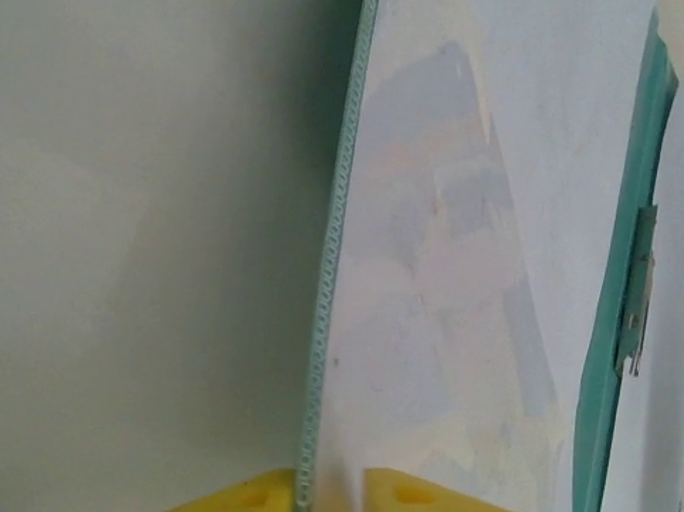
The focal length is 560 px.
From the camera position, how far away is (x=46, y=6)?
9.1 cm

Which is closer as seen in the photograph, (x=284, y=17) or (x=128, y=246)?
(x=128, y=246)

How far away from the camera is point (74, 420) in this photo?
0.09m

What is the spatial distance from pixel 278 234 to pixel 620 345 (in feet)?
0.84

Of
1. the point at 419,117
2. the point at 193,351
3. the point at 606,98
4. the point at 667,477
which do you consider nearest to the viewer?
the point at 193,351

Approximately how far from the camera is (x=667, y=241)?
374mm

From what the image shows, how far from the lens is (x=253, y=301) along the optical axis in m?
0.12

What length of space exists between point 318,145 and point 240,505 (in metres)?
0.09

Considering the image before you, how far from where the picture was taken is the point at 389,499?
7.6cm

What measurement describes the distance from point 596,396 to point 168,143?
10.22 inches

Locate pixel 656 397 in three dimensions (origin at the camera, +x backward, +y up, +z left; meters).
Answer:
(-0.375, -0.095, -0.211)

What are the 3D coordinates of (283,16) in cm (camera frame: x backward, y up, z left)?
(-12.9, 5.4, 1.3)

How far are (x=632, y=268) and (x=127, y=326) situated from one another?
11.83 inches

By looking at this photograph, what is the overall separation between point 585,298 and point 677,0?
24.5 cm

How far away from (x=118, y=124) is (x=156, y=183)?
1.2cm

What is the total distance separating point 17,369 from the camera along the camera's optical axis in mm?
87

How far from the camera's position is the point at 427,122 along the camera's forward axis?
0.532 ft

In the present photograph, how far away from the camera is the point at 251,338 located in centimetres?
12.2

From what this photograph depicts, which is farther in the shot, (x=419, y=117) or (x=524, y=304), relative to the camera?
(x=524, y=304)

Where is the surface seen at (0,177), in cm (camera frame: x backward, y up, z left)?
(-8.6, 1.2, 5.4)

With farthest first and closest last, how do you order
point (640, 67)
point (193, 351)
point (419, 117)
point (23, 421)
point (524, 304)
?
1. point (640, 67)
2. point (524, 304)
3. point (419, 117)
4. point (193, 351)
5. point (23, 421)

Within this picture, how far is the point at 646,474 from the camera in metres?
0.36
